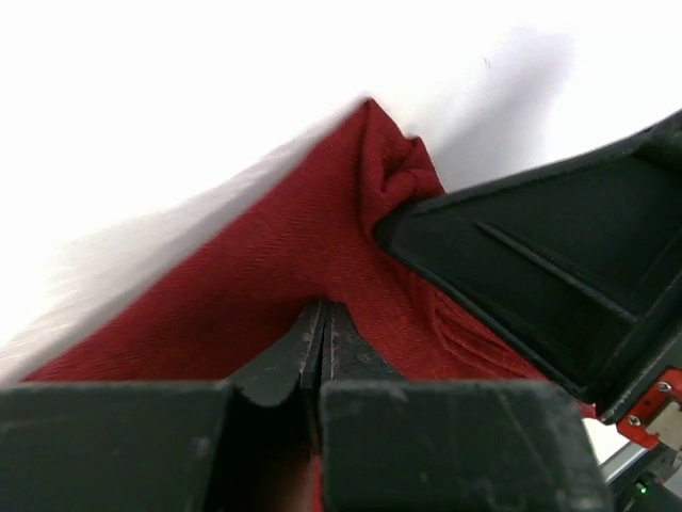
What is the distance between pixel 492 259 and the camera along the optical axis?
0.405ft

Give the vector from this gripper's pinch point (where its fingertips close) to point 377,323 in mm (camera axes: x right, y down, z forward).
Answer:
(18, 6, 3)

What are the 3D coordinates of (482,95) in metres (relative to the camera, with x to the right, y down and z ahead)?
(0.052, -0.063, 0.156)

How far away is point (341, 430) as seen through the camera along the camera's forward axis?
3.2cm

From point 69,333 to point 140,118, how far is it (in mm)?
63

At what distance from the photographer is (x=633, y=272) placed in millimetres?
104

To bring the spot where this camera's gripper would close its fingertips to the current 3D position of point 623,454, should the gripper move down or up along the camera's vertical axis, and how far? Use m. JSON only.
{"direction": "down", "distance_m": 0.171}

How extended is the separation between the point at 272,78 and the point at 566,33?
0.12 meters

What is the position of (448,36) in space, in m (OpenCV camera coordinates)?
(0.035, -0.076, 0.140)

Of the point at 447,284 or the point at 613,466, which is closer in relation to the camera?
the point at 447,284

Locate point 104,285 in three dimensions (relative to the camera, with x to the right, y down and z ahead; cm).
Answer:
(-6.7, 0.7, 11.6)

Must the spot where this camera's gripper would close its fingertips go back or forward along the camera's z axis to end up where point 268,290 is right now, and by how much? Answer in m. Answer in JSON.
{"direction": "back", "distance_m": 0.021}

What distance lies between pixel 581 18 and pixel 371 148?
112mm

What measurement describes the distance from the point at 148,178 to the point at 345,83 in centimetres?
6.5

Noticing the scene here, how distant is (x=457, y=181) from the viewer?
165 mm

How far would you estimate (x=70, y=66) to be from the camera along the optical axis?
95 millimetres

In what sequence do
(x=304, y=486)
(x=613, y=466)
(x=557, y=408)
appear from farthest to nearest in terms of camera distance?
(x=613, y=466), (x=304, y=486), (x=557, y=408)

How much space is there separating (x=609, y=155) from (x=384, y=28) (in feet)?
0.24

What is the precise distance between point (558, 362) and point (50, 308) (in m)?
0.14

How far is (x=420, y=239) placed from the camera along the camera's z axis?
0.442 feet

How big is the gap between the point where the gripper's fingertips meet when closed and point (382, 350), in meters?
0.03

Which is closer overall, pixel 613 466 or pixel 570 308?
pixel 570 308

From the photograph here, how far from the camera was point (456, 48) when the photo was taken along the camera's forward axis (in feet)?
0.47

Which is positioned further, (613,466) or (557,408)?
(613,466)

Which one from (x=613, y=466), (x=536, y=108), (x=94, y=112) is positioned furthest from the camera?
(x=613, y=466)

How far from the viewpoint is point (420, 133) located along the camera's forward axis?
14.8 centimetres

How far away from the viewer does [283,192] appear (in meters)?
0.13
